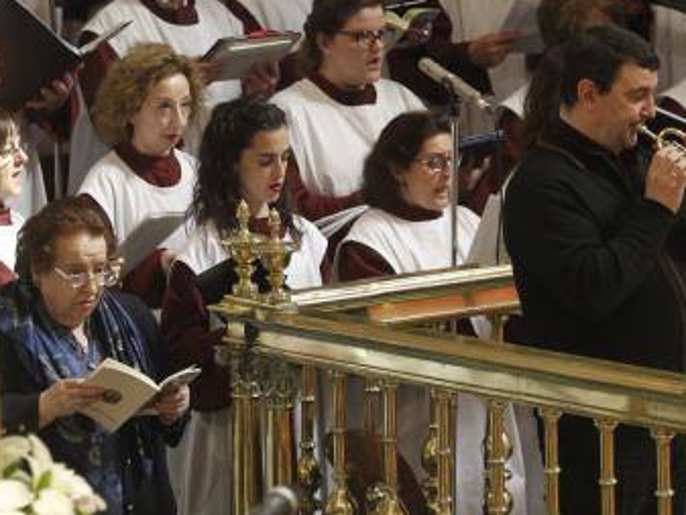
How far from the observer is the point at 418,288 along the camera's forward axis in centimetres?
1306

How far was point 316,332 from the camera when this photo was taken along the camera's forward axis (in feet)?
39.2

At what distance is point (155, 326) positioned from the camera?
43.7 ft

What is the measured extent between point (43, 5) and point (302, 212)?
3139 millimetres

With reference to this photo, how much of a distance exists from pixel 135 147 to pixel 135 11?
2.70 m

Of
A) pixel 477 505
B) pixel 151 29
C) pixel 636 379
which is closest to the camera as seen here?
pixel 636 379

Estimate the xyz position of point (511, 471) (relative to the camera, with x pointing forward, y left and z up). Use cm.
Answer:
(1455, -46, -58)

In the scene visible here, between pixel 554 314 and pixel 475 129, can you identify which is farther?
pixel 475 129

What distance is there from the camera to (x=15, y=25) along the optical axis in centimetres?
1508

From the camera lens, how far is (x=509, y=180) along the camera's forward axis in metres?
12.4

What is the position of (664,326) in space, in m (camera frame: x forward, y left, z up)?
(12.28, -0.74, -0.16)

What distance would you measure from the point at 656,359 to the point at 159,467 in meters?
1.34

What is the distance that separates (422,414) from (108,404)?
2814mm

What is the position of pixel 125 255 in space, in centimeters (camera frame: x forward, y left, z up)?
(1417, 58, 1)

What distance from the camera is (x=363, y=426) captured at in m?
13.0

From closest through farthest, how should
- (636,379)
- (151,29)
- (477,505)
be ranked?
(636,379), (477,505), (151,29)

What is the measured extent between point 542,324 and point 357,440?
537 millimetres

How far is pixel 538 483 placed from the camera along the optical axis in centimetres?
1504

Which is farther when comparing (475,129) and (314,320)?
(475,129)

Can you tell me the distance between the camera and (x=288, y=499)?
6279 millimetres

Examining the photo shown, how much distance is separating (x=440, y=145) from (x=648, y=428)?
13.4 feet

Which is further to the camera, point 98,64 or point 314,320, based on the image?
point 98,64

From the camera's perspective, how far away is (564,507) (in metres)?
12.4
